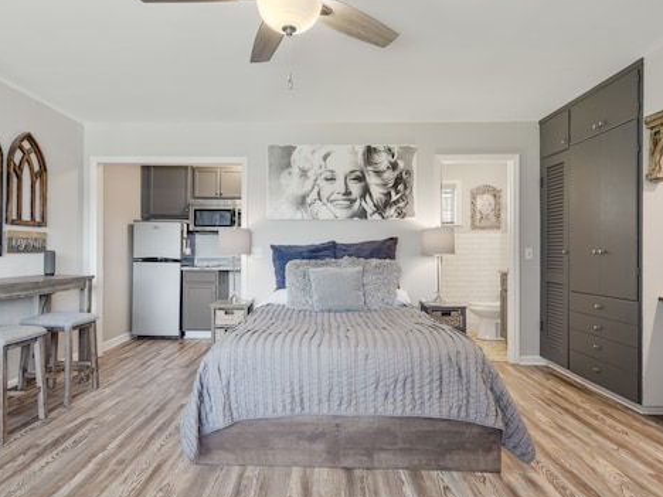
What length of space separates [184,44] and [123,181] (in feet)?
9.31

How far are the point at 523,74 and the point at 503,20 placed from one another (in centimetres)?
90

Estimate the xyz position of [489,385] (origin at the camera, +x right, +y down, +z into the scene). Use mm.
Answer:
(802, 705, 2137)

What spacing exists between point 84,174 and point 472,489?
4522 mm

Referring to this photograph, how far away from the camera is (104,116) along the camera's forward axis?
419 cm

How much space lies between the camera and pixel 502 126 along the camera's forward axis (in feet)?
14.6

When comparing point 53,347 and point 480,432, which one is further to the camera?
point 53,347

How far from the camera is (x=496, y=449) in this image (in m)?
2.11

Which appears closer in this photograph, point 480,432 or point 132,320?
point 480,432

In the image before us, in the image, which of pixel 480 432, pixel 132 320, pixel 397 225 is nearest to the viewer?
pixel 480 432

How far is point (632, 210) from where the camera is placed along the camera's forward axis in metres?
3.16

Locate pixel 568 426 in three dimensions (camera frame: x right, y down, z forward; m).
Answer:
(1.54, 1.17, 2.74)

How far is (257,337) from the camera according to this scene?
2.23 meters

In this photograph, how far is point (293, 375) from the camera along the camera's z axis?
2.09 m

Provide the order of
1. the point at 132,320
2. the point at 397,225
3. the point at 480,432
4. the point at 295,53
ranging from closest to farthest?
the point at 480,432 → the point at 295,53 → the point at 397,225 → the point at 132,320

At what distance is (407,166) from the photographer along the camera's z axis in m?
4.38

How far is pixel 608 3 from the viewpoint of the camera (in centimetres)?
242

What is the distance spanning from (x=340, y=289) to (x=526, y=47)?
2114 mm

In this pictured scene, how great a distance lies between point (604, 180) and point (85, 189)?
489 cm

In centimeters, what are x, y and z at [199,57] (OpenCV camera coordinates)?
(-94, -135, 295)

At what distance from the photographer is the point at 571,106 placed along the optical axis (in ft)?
12.8

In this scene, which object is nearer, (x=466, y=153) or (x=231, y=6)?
(x=231, y=6)

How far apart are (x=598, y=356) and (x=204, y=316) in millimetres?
4173
